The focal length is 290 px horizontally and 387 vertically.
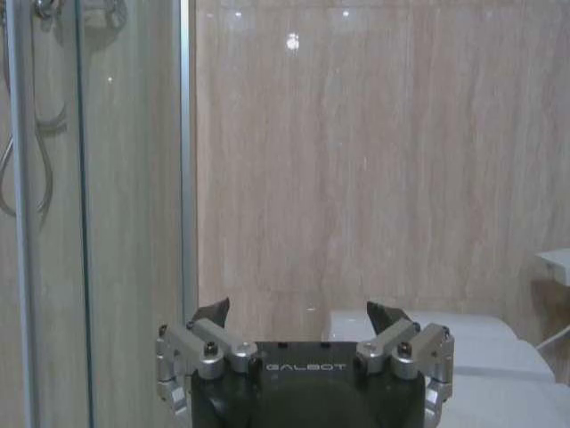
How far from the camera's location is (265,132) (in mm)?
811

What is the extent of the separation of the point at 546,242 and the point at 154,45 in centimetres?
108.9

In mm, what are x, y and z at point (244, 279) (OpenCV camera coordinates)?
(-123, 131, 819)

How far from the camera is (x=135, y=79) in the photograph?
0.605 metres

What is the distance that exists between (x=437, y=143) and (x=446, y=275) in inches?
10.80

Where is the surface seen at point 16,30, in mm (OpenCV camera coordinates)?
(-355, -183, 381)

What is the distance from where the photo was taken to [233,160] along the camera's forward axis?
0.817 meters

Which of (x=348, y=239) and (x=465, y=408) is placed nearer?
(x=465, y=408)

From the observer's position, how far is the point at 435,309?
2.630 ft

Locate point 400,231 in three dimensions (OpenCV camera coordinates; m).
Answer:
(0.312, 0.029, 0.802)

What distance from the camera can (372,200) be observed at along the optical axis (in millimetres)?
803

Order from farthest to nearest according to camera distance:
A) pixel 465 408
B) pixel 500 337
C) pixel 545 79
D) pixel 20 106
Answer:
pixel 545 79
pixel 500 337
pixel 465 408
pixel 20 106

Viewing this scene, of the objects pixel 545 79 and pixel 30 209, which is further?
pixel 545 79

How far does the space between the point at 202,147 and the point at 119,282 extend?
356 millimetres

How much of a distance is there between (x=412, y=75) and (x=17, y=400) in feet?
3.077

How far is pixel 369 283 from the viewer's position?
2.642 feet

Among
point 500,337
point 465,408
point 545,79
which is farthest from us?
point 545,79

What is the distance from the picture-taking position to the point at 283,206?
0.812 metres

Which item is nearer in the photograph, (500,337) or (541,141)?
(500,337)

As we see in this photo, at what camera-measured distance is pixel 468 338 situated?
1.893 ft

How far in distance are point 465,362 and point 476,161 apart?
0.461 meters

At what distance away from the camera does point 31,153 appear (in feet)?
1.215

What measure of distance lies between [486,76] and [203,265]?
86.9 centimetres
